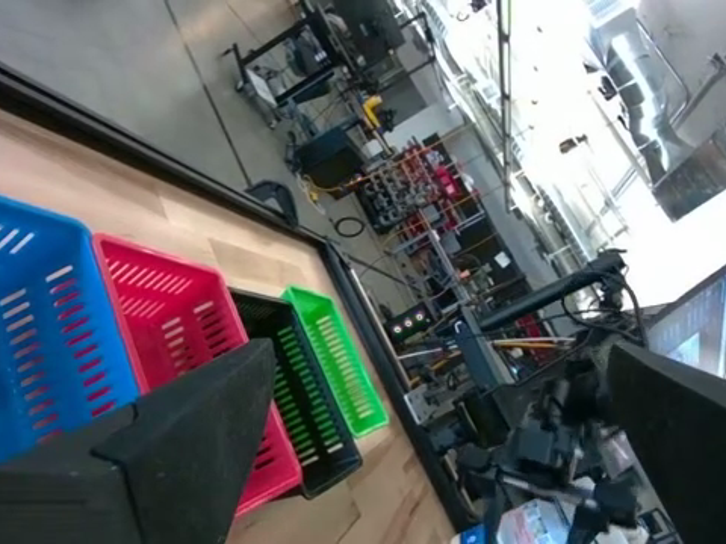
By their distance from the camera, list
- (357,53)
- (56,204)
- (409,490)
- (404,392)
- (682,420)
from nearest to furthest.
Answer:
(682,420) < (56,204) < (409,490) < (404,392) < (357,53)

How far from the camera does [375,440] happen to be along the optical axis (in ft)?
1.89

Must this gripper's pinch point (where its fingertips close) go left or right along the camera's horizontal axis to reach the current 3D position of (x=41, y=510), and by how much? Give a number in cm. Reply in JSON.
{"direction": "left", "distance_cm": 4.8}

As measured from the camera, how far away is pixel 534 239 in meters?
3.43

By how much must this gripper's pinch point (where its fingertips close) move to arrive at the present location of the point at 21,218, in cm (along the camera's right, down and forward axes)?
(-17.3, -4.4, 12.5)

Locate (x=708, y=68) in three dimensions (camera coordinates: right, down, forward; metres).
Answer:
(1.595, -0.940, 2.134)

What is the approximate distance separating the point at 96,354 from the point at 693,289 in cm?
92.5

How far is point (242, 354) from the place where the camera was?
9.7 centimetres

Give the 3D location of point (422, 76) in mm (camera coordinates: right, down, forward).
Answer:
(425, -1376, 3425)

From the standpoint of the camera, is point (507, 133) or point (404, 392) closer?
point (404, 392)

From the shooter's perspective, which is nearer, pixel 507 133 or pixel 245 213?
pixel 245 213

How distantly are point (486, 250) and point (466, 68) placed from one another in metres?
1.27

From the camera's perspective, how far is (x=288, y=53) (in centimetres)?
302.4

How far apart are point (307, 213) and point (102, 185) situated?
2425 mm

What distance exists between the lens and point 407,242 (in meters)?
3.48

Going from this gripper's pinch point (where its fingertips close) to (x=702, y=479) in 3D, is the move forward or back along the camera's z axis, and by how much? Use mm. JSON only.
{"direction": "back", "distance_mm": 34}

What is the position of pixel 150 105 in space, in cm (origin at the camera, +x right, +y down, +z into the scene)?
(-75.5, -59.7, 180.4)

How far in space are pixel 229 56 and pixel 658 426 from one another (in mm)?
3230

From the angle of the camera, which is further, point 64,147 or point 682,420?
point 64,147

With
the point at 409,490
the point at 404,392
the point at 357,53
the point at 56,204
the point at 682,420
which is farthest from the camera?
the point at 357,53

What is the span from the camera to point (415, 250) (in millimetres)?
3503

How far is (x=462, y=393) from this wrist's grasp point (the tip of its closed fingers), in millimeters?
699

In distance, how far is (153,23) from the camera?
2225 millimetres

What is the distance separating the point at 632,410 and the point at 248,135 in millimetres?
2629

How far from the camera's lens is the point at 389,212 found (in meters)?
3.49

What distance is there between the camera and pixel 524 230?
3.44 metres

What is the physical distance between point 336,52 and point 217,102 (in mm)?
781
